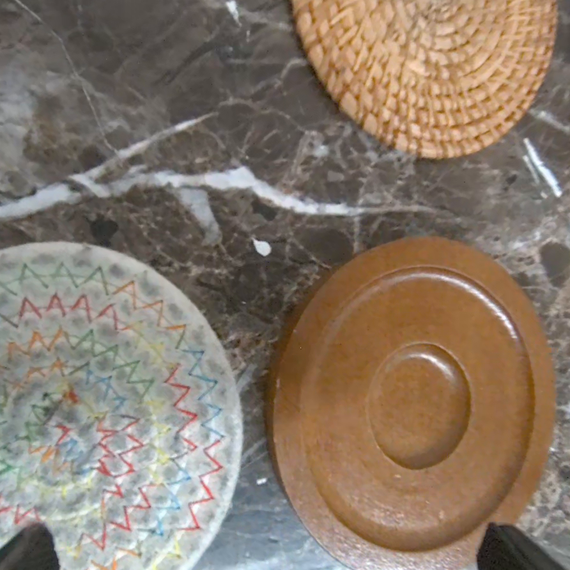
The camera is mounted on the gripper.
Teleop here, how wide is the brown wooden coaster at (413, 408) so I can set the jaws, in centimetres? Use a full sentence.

For the brown wooden coaster at (413, 408), the width is 10.8 cm.

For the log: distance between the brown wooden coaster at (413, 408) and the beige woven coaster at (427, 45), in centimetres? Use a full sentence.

The 3D distance between the brown wooden coaster at (413, 408) and the beige woven coaster at (427, 45) comes to 11.9 cm.

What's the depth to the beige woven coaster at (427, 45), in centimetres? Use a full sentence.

The beige woven coaster at (427, 45) sits 15.1 cm from the camera.

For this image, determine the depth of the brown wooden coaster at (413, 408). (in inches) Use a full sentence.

The brown wooden coaster at (413, 408) lies at roughly 5.9 in from the camera.

